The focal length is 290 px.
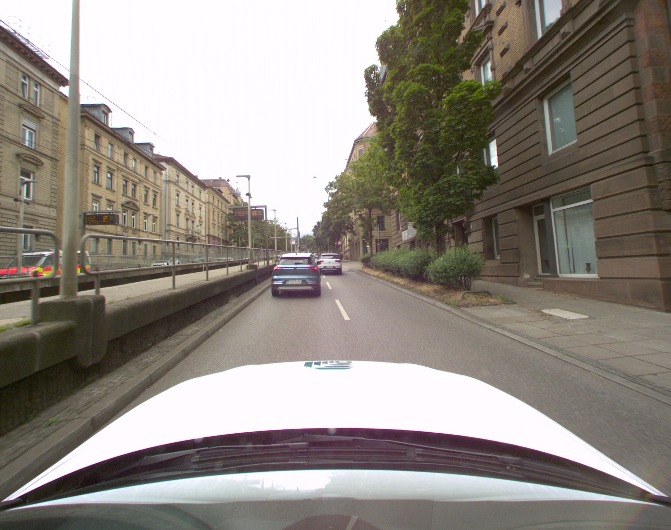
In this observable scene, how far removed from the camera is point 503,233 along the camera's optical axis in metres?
11.3

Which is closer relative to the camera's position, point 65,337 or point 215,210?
point 65,337

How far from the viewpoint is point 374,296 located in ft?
34.1

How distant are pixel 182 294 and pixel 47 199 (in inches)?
1079

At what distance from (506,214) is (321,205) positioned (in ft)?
39.9

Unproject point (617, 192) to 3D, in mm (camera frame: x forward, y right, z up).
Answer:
(7152, 6636, 1715)

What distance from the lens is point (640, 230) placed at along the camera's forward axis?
6.73 m

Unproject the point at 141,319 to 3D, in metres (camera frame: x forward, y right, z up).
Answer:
(3.99, -2.68, -0.74)

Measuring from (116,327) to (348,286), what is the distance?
10.5 m

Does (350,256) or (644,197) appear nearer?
(644,197)

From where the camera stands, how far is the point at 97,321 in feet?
10.5

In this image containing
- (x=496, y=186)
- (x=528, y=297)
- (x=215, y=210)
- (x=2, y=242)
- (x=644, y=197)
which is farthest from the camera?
(x=215, y=210)

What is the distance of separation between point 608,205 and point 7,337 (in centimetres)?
1073

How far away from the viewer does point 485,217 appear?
12674 millimetres

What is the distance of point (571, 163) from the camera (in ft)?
27.7

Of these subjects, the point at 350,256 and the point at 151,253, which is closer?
the point at 151,253

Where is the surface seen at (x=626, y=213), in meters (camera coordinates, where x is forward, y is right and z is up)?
(6.99, 6.67, 1.19)

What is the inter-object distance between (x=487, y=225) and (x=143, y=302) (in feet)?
41.6

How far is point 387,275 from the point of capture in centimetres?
1653

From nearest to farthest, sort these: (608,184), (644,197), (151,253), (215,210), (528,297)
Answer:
1. (644,197)
2. (608,184)
3. (528,297)
4. (151,253)
5. (215,210)

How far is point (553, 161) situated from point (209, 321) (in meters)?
10.5

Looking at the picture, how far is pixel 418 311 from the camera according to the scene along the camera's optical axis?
796cm

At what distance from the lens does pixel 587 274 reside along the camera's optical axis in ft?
27.6
